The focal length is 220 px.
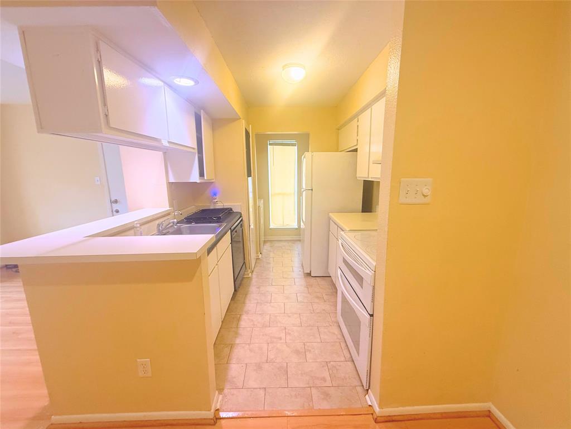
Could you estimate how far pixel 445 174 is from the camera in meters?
1.08

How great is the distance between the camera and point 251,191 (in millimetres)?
3395

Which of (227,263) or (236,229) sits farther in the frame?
(236,229)

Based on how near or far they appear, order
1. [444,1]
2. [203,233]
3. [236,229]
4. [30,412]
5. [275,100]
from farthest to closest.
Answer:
1. [275,100]
2. [236,229]
3. [203,233]
4. [30,412]
5. [444,1]

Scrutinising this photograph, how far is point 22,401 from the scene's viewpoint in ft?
4.56

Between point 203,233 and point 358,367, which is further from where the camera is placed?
point 203,233

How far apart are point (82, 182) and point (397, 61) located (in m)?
4.32

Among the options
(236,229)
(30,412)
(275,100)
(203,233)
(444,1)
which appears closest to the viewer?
(444,1)

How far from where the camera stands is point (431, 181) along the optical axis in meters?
1.08

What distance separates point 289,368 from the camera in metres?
1.62

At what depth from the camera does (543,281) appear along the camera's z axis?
1.04 metres

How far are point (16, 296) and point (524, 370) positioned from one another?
4.67 m

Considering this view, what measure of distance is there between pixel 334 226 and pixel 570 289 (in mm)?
1830

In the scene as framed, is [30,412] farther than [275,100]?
No

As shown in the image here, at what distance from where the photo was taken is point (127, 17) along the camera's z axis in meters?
0.96

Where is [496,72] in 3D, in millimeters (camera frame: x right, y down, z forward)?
(971, -652, 1012)

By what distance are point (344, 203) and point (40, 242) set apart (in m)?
2.78

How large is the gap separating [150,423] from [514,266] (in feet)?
7.22

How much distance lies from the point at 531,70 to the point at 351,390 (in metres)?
2.01

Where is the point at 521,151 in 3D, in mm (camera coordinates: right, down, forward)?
(1154, -310, 1074)

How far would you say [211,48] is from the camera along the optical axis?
163 cm

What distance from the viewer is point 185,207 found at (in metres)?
2.71

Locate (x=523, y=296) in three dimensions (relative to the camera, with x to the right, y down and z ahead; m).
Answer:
(1.23, 0.43, 1.14)
